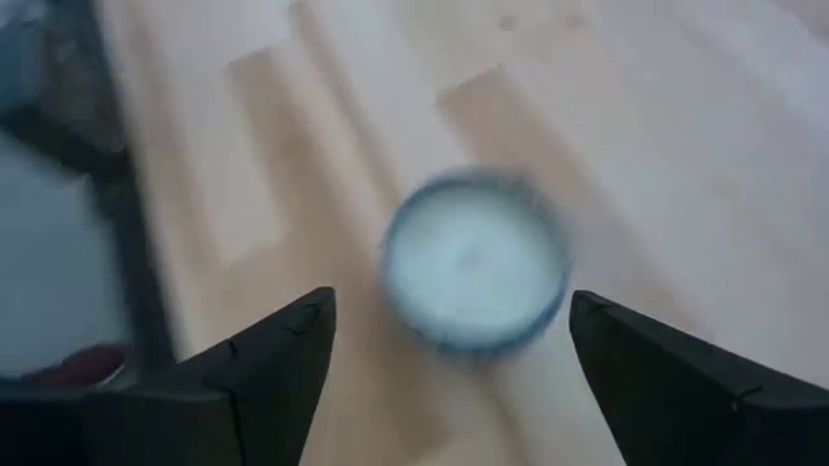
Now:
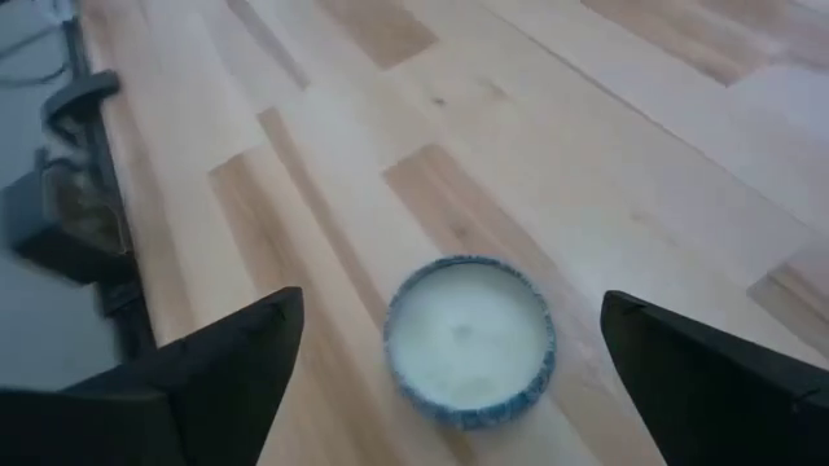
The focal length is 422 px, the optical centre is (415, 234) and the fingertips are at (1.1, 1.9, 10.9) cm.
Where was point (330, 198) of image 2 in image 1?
[370, 114]
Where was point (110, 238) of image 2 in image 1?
[107, 126]
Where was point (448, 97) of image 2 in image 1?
[519, 16]
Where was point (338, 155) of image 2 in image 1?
[383, 67]
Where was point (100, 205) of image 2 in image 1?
[92, 85]
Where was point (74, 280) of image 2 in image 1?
[68, 167]
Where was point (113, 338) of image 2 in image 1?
[110, 245]
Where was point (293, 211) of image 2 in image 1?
[325, 122]
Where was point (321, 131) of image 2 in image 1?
[364, 35]
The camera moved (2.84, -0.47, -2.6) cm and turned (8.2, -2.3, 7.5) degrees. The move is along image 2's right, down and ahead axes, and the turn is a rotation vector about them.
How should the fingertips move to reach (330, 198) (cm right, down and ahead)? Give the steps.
In image 1: (370, 114)
Lens distortion: small
Without the rotation = (370, 114) rotated by (-8.2, 2.3, -7.5) degrees = (377, 183)
Parallax in x = 377 - 330 = 47 px
Pixels from centre = 377 - 415 = -38 px
Depth = (focal length · move right - pixels from centre · move ahead) / parallax = (422 · 2.84 - (-38) · (-2.6)) / 47 = (1198.48 - 98.8) / 47 = 1099.68 / 47 = 23.4 cm
Right of the camera = (x - centre x) · depth / focal length = (330 - 415) · 23.4 / 422 = -4.7 cm
Down from the camera = (y - centre y) · depth / focal length = (198 - 234) · 23.4 / 422 = -2.0 cm
From the fingertips = (right, down, depth) - fingertips = (-4.7, -2.0, 23.4) - (1.1, 1.9, 10.9) = (-5.8, -3.9, 12.5) cm
Between the fingers? no
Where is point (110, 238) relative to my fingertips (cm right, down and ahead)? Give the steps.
In image 1: (107, 126)
Lens distortion: small
Without the rotation = (107, 126) rotated by (-8.2, 2.3, -7.5) degrees = (131, 228)
Parallax in x = 131 - 110 = 21 px
Pixels from centre = 131 - 415 = -284 px
Depth = (focal length · move right - pixels from centre · move ahead) / parallax = (422 · 2.84 - (-284) · (-2.6)) / 21 = (1198.48 - 738.4) / 21 = 460.08 / 21 = 21.9 cm
Right of the camera ≈ -16.0 cm
Down from the camera ≈ 0.2 cm
From the fingertips = (right, down, depth) - fingertips = (-16.0, 0.2, 21.9) - (1.1, 1.9, 10.9) = (-17.1, -1.7, 11.0) cm
Between the fingers? no
